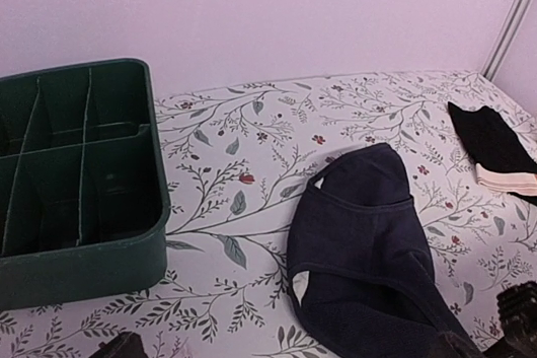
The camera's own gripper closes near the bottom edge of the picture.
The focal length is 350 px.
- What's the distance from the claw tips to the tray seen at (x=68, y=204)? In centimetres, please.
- 28.4 centimetres
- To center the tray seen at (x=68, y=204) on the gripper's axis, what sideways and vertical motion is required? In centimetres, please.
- 20.9 centimetres to the left, 5.4 centimetres down
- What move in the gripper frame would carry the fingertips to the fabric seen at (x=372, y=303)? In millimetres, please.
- 71 millimetres to the right, 121 millimetres down, 138 millimetres forward
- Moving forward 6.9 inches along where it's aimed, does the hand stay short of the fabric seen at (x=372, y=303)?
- no
